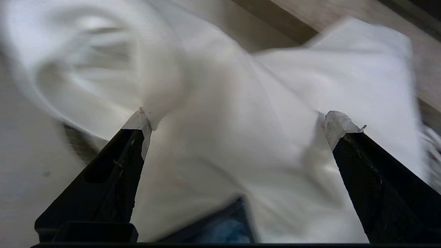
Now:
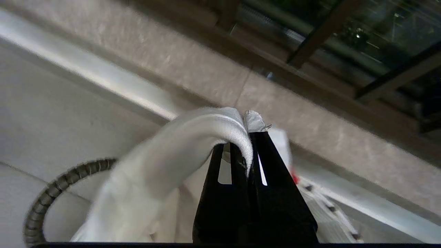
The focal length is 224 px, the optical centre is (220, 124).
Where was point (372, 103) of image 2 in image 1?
out of view
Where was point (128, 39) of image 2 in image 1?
out of view
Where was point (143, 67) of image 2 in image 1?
out of view
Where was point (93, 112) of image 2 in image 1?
hidden
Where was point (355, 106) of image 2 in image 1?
out of view
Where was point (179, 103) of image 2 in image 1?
[236, 23]
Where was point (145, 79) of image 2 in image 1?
out of view
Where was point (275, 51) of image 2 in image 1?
out of view
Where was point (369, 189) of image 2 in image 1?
out of view
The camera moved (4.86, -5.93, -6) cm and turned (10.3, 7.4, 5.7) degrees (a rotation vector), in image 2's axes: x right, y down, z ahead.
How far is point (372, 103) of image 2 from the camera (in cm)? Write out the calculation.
Match in image 1: out of view, so can't triangulate
Depth ≈ 37.2 cm
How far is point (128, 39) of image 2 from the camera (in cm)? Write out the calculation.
Match in image 1: out of view, so can't triangulate
Depth ≈ 37.2 cm
